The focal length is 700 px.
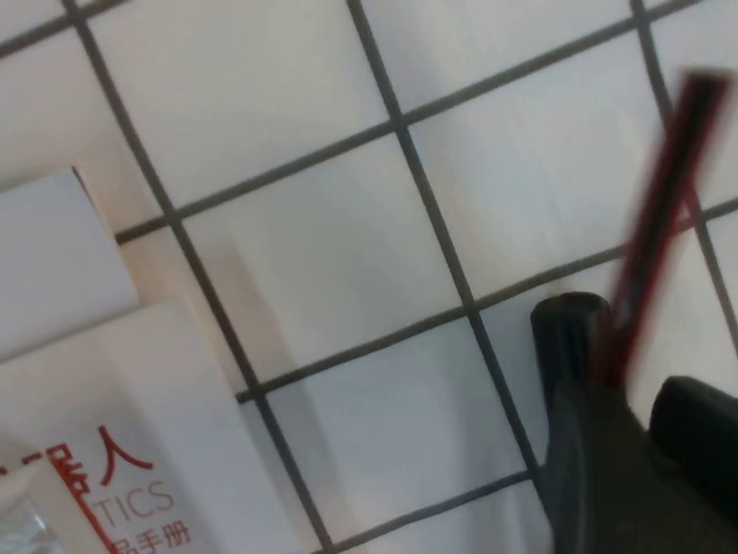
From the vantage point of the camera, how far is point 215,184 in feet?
0.449

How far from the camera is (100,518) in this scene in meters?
0.141

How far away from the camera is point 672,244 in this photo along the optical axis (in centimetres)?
13.9

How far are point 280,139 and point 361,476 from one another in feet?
0.239

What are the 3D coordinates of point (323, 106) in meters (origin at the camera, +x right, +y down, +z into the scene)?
(-0.007, -0.034, 0.134)

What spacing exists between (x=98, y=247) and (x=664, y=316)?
11.3 cm

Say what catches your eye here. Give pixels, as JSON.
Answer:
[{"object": "red pen", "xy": [657, 221]}]

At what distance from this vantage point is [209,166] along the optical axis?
0.136 m

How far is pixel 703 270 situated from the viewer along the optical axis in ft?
0.461

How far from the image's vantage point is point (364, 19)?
0.426 feet

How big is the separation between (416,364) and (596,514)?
0.073 meters

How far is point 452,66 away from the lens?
5.19 inches

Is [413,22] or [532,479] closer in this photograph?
[532,479]

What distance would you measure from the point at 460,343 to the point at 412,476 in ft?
0.103

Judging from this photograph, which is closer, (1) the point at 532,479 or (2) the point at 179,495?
(1) the point at 532,479

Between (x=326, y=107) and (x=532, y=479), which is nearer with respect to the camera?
(x=532, y=479)

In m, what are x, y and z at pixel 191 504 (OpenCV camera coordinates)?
(-0.034, 0.044, 0.142)

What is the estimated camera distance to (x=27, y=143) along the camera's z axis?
0.442 feet
